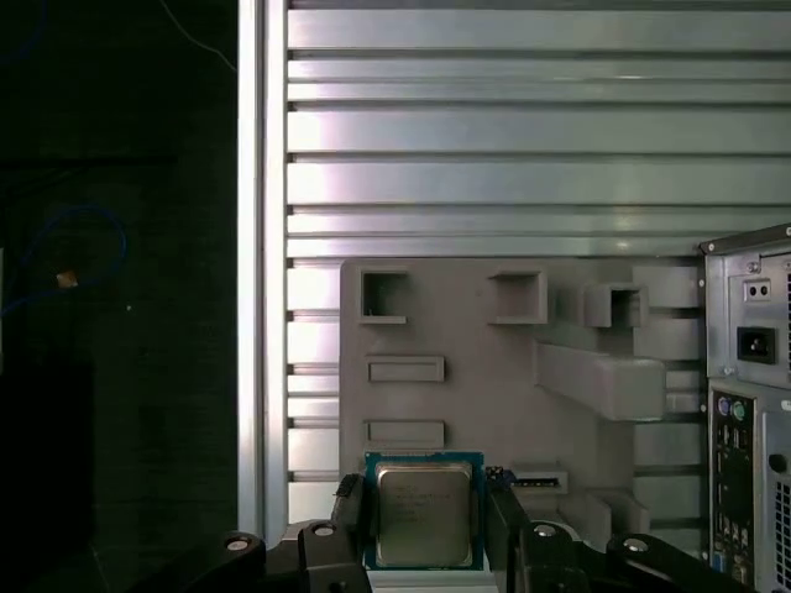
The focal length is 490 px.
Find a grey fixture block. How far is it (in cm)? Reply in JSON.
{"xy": [622, 388], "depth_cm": 22.2}
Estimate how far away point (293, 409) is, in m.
0.366
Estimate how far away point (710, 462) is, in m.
0.356
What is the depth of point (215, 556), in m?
0.097
